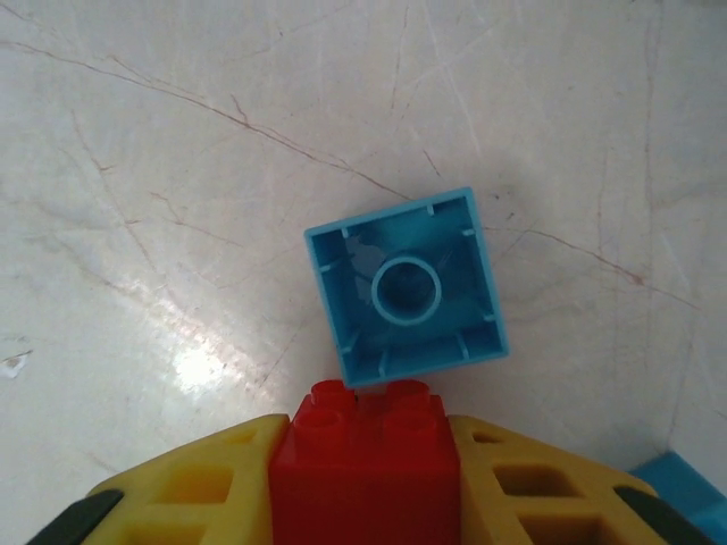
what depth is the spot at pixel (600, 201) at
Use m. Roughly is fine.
About 0.10 meters
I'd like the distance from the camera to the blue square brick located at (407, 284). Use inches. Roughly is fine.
About 4 inches
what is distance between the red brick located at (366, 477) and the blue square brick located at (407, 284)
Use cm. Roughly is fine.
About 4 centimeters
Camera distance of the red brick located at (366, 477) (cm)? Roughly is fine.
About 7 centimeters
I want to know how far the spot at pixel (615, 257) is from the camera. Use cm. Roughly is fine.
About 10 centimeters
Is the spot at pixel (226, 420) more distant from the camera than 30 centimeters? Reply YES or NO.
NO
